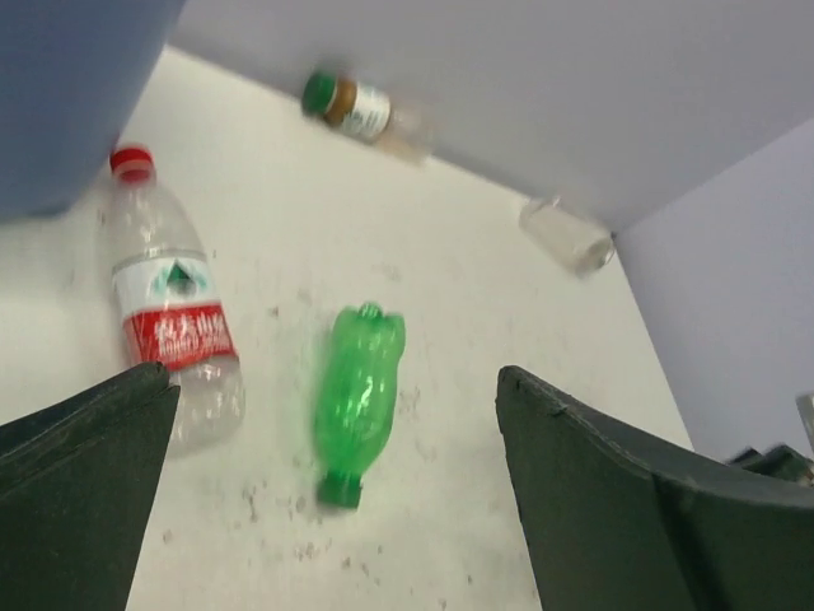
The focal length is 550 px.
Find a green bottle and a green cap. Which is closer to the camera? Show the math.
Green bottle: pixel (355, 407), depth ≈ 41.7 cm
Green cap: pixel (321, 85), depth ≈ 59.9 cm
Comparison: 41.7 < 59.9
Closer to the camera: green bottle
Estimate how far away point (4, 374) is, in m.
0.340
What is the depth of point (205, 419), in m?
0.361
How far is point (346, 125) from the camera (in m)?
0.625
